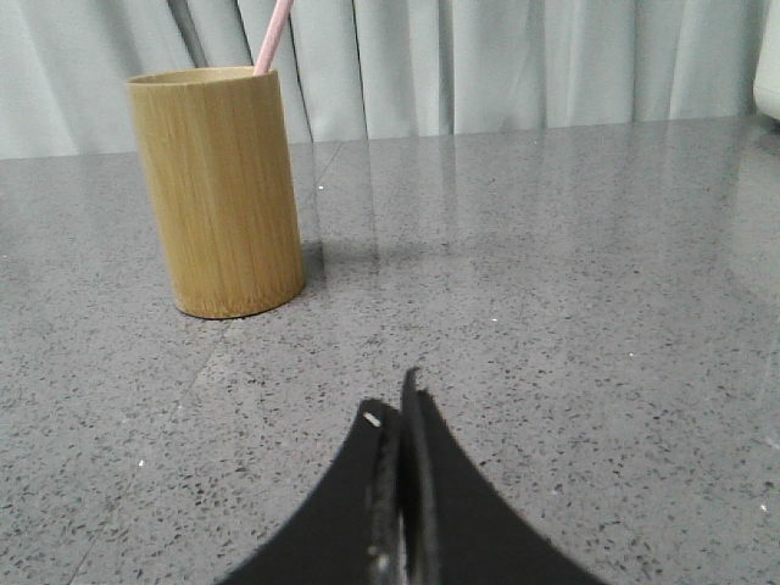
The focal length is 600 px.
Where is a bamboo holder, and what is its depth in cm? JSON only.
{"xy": [219, 193], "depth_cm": 31.6}
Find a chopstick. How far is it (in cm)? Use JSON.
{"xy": [274, 34], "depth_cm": 31.3}
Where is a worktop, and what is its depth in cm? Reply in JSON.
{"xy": [586, 282], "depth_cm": 35.6}
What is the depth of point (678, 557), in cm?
18.4
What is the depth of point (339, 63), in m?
0.720
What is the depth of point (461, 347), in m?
0.301
